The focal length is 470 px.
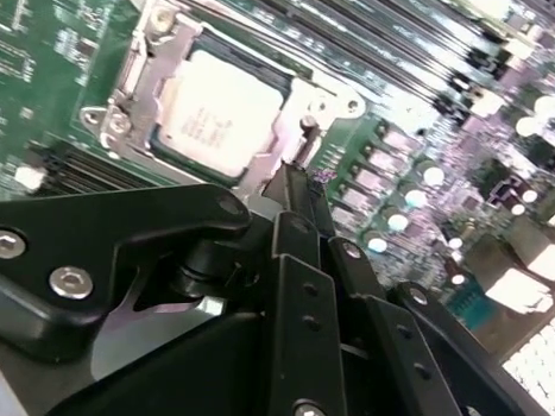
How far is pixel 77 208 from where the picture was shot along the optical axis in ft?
0.28

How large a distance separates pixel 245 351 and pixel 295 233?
0.04m

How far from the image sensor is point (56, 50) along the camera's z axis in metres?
0.18

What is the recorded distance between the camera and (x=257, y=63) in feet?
0.60

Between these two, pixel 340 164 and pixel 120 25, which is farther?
pixel 340 164

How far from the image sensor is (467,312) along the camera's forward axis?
0.789ft

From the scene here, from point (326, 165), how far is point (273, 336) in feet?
0.46

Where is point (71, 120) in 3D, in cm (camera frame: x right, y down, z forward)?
(-8.8, -3.7, 19.8)

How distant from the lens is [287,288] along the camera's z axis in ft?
0.29

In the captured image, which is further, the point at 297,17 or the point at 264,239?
the point at 297,17

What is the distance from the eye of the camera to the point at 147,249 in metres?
0.09

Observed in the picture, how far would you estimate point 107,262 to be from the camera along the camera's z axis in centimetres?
7.7

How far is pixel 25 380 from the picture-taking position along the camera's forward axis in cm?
6.5

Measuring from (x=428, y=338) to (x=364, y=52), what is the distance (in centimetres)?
11.9

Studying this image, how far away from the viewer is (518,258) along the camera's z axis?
0.688 feet

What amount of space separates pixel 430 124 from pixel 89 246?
0.16 m

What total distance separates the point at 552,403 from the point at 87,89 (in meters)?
0.23

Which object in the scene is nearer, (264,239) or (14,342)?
(14,342)

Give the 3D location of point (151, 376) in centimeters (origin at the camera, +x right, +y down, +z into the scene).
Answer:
(-1.8, 2.4, 6.6)

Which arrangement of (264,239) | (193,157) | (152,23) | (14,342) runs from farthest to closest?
(193,157), (152,23), (264,239), (14,342)

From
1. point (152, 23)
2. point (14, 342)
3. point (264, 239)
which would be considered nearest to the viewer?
point (14, 342)

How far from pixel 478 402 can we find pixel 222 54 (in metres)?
0.14

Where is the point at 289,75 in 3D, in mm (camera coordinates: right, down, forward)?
(5, -52, 186)
